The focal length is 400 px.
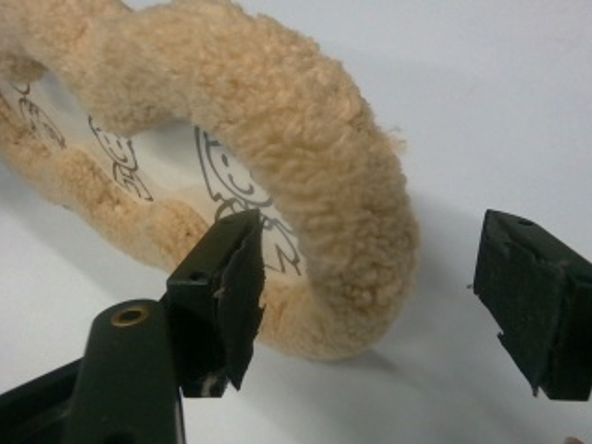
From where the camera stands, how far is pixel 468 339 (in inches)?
6.41

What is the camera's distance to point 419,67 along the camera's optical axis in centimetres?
27.0

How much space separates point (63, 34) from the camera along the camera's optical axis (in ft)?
0.46

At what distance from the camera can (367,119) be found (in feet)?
0.32

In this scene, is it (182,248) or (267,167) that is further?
(182,248)

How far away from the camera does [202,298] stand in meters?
0.07

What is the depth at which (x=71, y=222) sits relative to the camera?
0.858ft

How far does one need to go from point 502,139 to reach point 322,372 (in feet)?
0.53

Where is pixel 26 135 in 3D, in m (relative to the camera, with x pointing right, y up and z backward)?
(-0.170, 0.055, -0.269)

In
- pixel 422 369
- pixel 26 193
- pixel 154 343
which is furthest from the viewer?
pixel 26 193

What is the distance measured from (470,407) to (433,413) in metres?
0.01

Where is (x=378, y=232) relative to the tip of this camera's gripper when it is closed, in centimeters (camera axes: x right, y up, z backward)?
(0.2, 0.4, 1.3)

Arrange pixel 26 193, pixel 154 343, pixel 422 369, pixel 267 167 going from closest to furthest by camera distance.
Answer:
pixel 154 343, pixel 267 167, pixel 422 369, pixel 26 193

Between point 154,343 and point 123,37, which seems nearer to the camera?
point 154,343

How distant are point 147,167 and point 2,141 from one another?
147mm

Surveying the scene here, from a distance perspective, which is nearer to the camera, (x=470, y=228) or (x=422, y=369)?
(x=422, y=369)

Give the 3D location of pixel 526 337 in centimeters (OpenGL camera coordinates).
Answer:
(4.6, -2.3, -7.7)

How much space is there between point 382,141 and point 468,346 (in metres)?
0.11

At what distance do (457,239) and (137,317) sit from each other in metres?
0.16

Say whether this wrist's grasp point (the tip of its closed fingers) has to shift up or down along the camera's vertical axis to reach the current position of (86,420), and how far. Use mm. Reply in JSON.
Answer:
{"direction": "down", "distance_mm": 18}

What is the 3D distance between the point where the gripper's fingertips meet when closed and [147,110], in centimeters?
7.7

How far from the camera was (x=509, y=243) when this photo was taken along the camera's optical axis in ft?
0.27

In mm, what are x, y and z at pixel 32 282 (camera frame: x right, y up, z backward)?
(-149, -34, -240)

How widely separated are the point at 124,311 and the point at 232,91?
0.05m

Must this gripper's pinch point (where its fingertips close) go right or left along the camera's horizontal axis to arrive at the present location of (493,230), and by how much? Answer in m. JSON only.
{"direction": "right", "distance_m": 0.027}

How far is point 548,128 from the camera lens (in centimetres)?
21.5

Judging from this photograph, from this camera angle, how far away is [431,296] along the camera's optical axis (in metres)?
0.18
